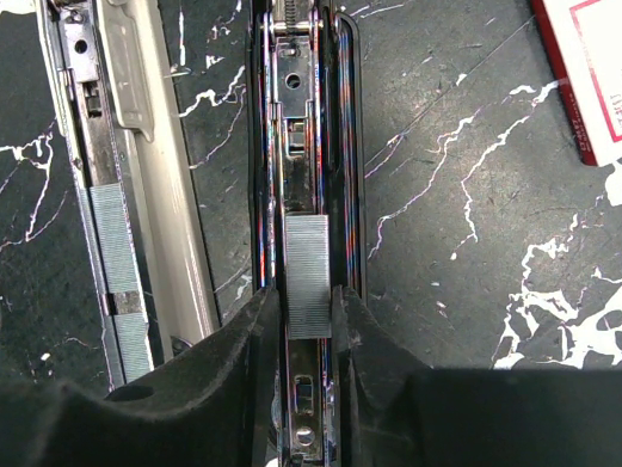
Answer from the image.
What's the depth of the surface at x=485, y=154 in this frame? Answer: 7 inches
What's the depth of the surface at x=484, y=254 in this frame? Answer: 7 inches
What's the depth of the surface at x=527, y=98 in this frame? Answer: 7 inches
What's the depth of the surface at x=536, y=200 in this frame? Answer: 7 inches
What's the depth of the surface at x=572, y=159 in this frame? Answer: 7 inches
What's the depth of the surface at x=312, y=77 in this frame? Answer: 6 inches
